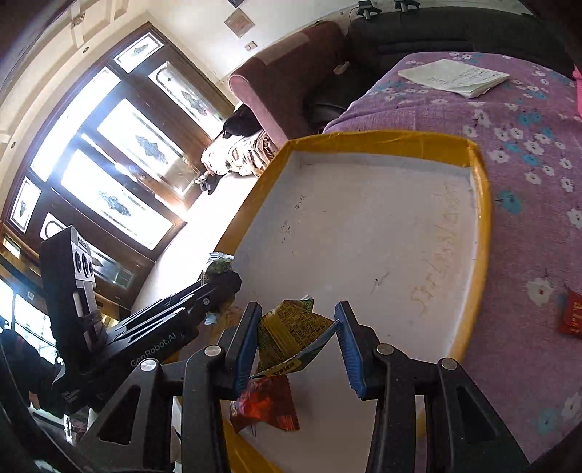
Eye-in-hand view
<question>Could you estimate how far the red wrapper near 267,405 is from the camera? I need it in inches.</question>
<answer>5.1 inches.</answer>
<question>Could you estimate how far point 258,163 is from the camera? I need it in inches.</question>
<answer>64.6 inches.</answer>
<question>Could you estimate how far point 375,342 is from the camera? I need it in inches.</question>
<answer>3.3 inches.</answer>
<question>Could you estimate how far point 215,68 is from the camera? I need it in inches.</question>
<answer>82.2 inches.</answer>
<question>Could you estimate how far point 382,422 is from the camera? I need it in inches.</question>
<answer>1.8 inches.</answer>
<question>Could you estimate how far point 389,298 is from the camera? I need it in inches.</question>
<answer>6.1 inches.</answer>
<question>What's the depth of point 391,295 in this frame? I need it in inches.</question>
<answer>6.1 inches.</answer>
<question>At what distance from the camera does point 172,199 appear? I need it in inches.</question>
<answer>100.1 inches.</answer>
